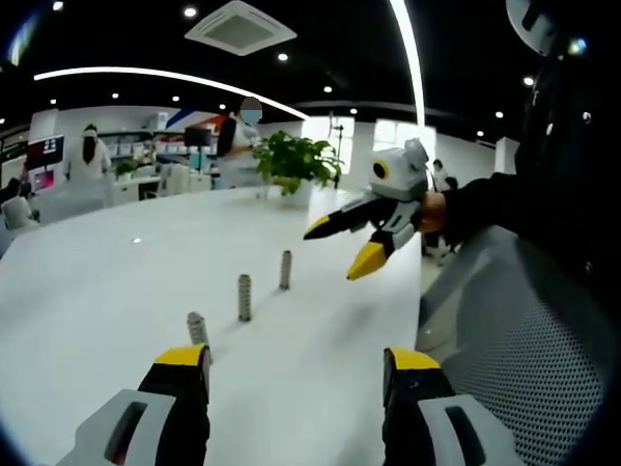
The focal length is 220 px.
Operator: what is distance of the spot at pixel x=294, y=159 to the camera
Use mm.
Robot: Approx. 826 mm
Operator: how far away is the spot at pixel x=133, y=337 from the camera in this shot
Use mm.
Robot: Approx. 159 mm
Operator: How do the spot at pixel x=426, y=194 and the spot at pixel x=128, y=341 compare, which is closer to the camera?
Robot: The spot at pixel x=128, y=341
Operator: Work out how much farther the spot at pixel x=160, y=225 lies from the camera than the spot at pixel x=368, y=309 does. Use mm.
Robot: Approx. 255 mm
Operator: Camera distance of the spot at pixel x=429, y=298, in mm?
Robot: Approx. 315 mm
